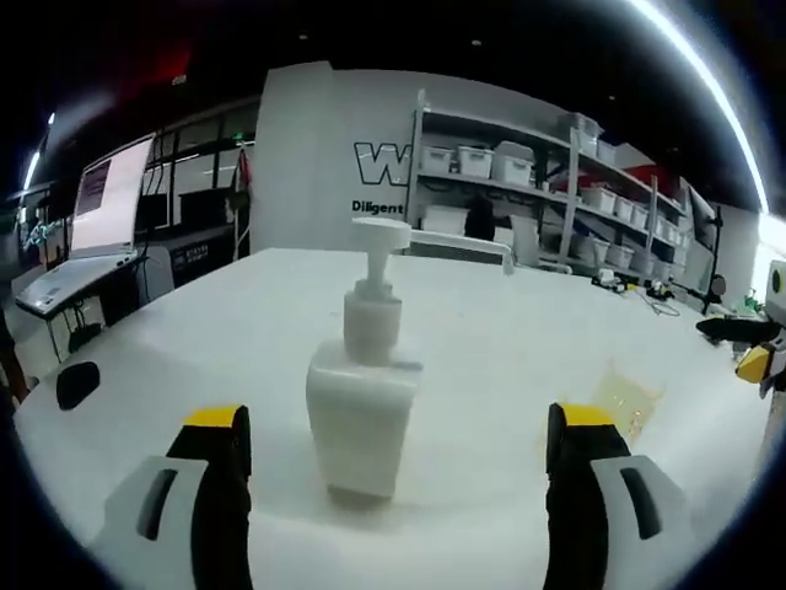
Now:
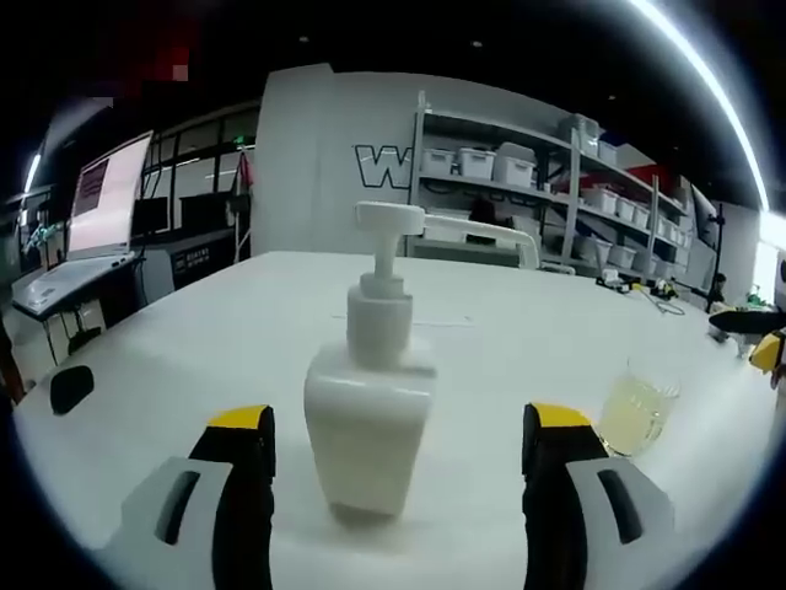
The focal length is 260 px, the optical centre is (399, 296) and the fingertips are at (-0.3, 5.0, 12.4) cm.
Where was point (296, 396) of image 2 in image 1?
[299, 387]
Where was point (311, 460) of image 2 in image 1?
[311, 444]
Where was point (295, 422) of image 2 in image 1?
[297, 411]
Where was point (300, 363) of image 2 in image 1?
[300, 358]
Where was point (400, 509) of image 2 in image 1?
[392, 492]
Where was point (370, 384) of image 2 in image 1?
[364, 377]
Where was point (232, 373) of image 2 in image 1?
[235, 367]
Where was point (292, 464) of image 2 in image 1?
[293, 449]
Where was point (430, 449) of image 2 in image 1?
[421, 437]
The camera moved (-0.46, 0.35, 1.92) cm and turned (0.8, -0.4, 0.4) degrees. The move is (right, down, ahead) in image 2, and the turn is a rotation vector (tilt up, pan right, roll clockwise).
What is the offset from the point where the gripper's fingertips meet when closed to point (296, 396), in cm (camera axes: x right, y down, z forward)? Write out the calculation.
In image 1: (299, 387)
Lens distortion: too large to triangulate
Estimated depth ≈ 25.6 cm
Right of the camera ≈ -11.3 cm
Down from the camera ≈ 11.0 cm
From the fingertips = (right, down, depth) − fingertips = (-11.3, 11.0, 25.6) − (-0.3, 5.0, 12.4) = (-11.0, 6.0, 13.2) cm
Would the fingertips close on that exact spot? no
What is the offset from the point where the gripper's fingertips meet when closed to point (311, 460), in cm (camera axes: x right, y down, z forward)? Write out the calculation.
In image 1: (311, 444)
Lens distortion: large, but it has little effect on this depth
Without the rotation = (311, 444) rotated by (-0.8, 0.4, -0.4) degrees = (313, 449)
Disparity in y = 449 − 460 = -11 px
Pixels from centre = 449 − 296 = 153 px
Depth = (focal length × move down − pixels from centre × move ahead) ÷ disparity = (260 × 0.35 − 153 × 1.92) ÷ (-11) = (91 − 293.76) ÷ (-11) = -202.76 ÷ (-11) = 18.4 cm
Right of the camera ≈ -7.7 cm
Down from the camera ≈ 14.2 cm
From the fingertips = (right, down, depth) − fingertips = (-7.7, 14.2, 18.4) − (-0.3, 5.0, 12.4) = (-7.4, 9.2, 6.0) cm
Would the fingertips close on that exact spot? no
